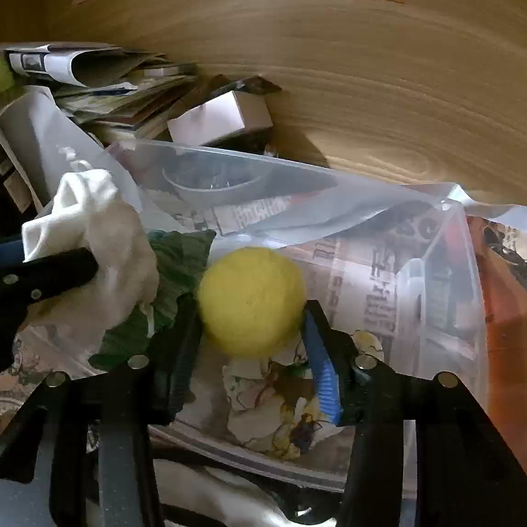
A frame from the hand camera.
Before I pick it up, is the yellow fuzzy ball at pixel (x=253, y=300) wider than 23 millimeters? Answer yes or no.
yes
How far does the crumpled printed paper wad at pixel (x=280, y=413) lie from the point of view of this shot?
0.123 meters
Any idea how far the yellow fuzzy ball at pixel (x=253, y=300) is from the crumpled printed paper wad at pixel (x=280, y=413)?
0.071 meters
